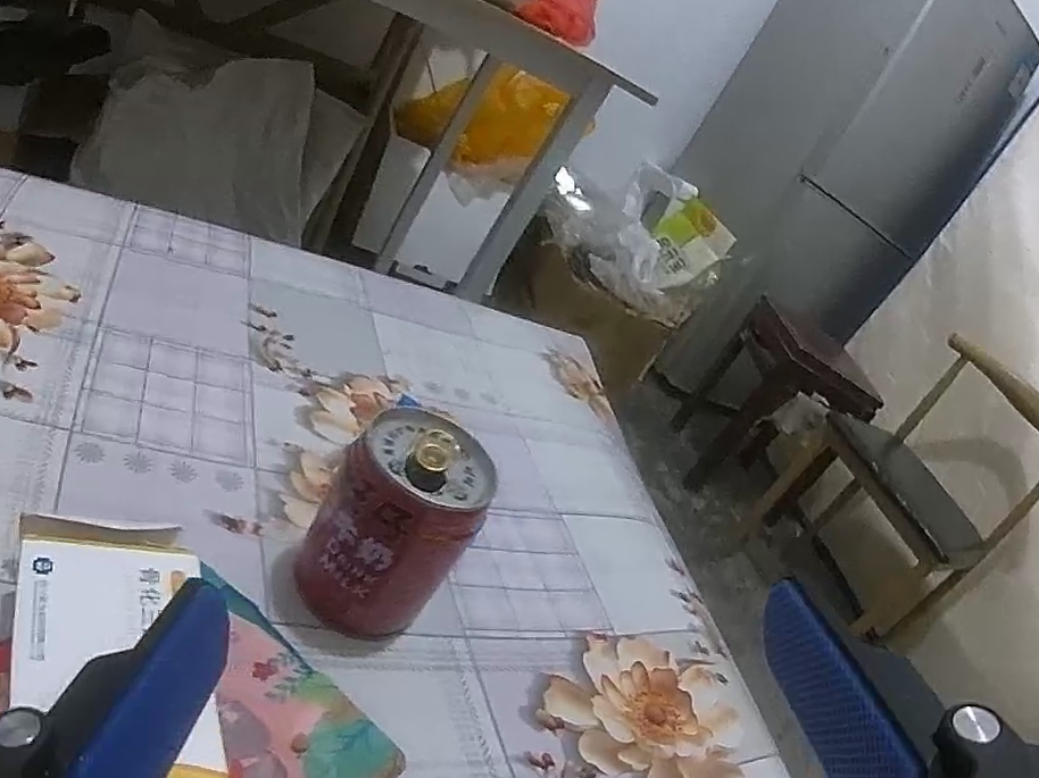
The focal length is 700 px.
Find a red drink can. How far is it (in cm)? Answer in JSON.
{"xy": [396, 537], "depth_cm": 26.8}
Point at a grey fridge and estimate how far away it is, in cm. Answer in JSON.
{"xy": [871, 128], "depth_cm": 162.5}
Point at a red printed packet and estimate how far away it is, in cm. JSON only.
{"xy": [291, 753], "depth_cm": 22.7}
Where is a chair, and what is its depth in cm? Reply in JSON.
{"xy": [939, 492], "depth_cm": 131.6}
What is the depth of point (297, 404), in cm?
41.5
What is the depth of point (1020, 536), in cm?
127.2
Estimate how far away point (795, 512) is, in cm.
179.7
